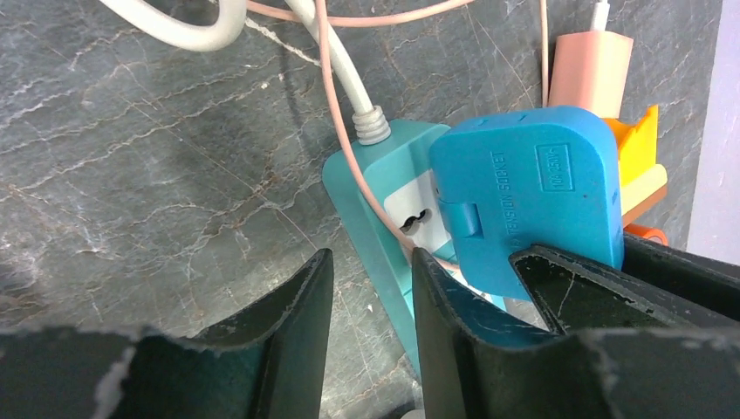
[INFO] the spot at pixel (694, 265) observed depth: 0.110 m
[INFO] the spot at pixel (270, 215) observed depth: 0.149 m
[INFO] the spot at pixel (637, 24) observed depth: 0.244 m
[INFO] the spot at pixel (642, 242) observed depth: 0.119 m
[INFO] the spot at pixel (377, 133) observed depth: 0.140 m
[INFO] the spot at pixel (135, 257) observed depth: 0.128 m
